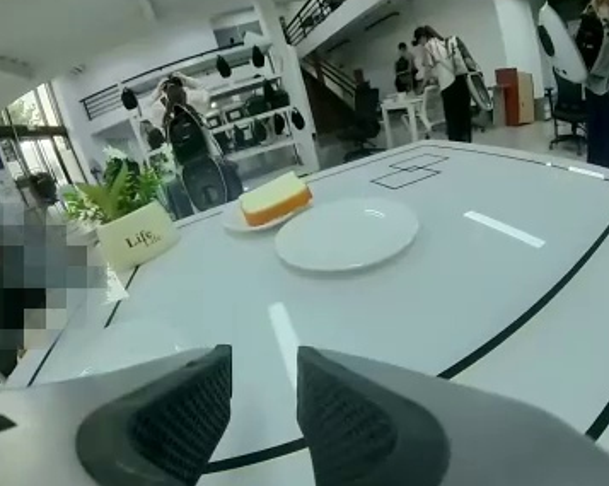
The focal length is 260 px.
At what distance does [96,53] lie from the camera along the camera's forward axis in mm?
2271

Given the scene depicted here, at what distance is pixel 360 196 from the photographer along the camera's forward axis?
377mm

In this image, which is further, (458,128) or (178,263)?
(458,128)

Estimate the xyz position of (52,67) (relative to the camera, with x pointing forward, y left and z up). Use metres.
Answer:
(2.046, 3.435, 2.435)

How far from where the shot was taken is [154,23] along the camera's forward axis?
2368 mm

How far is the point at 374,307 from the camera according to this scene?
0.185 m

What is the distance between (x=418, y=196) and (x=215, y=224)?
319 millimetres

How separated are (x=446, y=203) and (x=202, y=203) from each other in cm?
197.3

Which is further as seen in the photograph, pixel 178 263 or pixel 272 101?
pixel 272 101

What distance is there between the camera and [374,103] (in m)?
3.405

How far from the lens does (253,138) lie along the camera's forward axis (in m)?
2.982

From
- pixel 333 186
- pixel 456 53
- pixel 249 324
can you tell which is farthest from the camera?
pixel 456 53

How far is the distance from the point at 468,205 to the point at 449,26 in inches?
221.32

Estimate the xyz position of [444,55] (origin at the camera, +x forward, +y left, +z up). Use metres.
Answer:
(2.278, -1.603, 1.991)

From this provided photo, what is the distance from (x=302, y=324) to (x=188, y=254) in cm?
22.5

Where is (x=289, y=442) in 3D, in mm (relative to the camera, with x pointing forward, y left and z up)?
(113, 5, -101)

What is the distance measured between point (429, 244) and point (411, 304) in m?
0.081

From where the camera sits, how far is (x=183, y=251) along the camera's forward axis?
35.1 cm

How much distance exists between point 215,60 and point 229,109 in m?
0.625

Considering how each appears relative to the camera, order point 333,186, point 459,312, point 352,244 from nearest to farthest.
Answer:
point 459,312
point 352,244
point 333,186

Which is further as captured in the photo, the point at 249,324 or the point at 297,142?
the point at 297,142

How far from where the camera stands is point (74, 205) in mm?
312

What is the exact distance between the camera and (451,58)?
2.248 m
